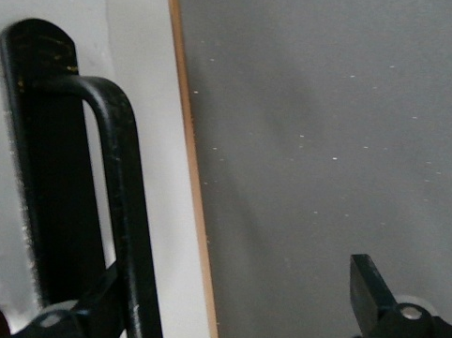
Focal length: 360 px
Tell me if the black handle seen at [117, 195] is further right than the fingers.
No
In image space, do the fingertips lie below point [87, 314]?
No
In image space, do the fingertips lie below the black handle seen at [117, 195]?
Yes
